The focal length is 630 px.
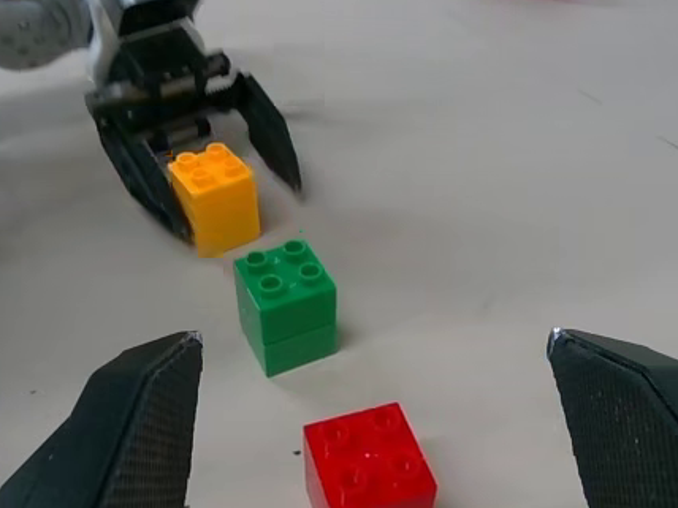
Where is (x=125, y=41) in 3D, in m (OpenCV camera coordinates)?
(-0.105, -0.105, 0.310)

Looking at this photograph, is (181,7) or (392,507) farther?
(181,7)

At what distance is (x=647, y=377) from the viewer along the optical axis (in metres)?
0.077

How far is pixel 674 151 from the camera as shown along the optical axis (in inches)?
15.50

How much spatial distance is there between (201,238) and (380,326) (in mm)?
95

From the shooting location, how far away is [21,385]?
244mm

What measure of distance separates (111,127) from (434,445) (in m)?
0.225

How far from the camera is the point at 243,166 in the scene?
0.294 metres

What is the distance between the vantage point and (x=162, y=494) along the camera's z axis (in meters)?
0.076

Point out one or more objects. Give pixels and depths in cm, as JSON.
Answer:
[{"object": "red cube", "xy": [371, 481], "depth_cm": 17.7}]

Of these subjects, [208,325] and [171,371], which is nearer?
[171,371]

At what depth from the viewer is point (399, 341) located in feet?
0.884

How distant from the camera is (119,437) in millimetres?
65

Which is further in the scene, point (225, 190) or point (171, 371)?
point (225, 190)

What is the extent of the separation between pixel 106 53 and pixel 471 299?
21.6 centimetres

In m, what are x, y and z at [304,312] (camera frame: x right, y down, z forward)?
(-0.013, 0.022, 0.240)

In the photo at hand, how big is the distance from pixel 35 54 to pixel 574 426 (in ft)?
1.177

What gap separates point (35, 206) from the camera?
1.081 ft
